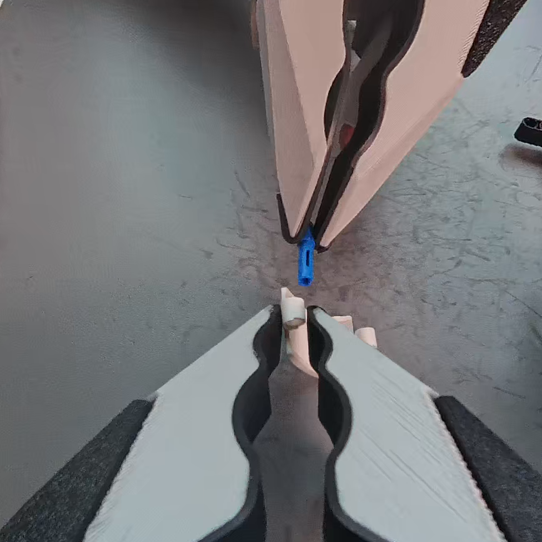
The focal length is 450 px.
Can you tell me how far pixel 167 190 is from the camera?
8.05 inches

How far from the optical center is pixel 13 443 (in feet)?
0.484

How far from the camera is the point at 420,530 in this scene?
0.199 ft

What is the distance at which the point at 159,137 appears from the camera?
0.219 metres

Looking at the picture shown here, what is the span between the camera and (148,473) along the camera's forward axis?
74mm

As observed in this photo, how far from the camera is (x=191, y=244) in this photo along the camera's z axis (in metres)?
0.191

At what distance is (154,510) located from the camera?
6.7cm

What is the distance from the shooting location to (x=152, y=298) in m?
0.178

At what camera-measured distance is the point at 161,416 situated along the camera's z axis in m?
0.088
